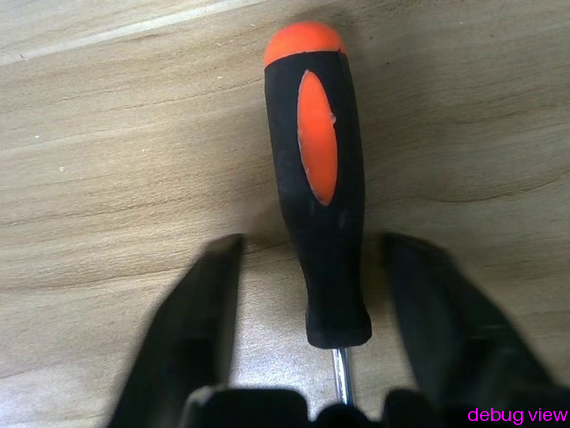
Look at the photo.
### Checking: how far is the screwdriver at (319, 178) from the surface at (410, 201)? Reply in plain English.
The direct distance between the screwdriver at (319, 178) and the surface at (410, 201) works out to 3.4 cm.

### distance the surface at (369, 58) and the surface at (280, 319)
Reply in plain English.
The distance separating the surface at (369, 58) and the surface at (280, 319) is roughly 8.7 cm.

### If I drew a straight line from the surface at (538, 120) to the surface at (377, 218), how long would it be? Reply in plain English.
Straight-line distance, the surface at (538, 120) to the surface at (377, 218): 5.6 cm.

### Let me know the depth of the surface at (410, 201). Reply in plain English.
By my estimate, the surface at (410, 201) is 10.9 cm from the camera.

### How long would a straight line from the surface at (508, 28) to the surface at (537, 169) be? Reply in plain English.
The 3D distance between the surface at (508, 28) and the surface at (537, 169) comes to 4.3 cm.

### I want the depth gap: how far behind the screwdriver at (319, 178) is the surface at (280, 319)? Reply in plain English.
Seen from the camera, the surface at (280, 319) lies further off than the screwdriver at (319, 178) by about 2.2 cm.

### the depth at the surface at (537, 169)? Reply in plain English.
The surface at (537, 169) lies at roughly 10.5 cm from the camera.

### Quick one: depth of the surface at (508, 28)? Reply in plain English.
Relative to the camera, the surface at (508, 28) sits at a depth of 10.3 cm.

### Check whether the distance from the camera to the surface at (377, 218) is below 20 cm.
yes

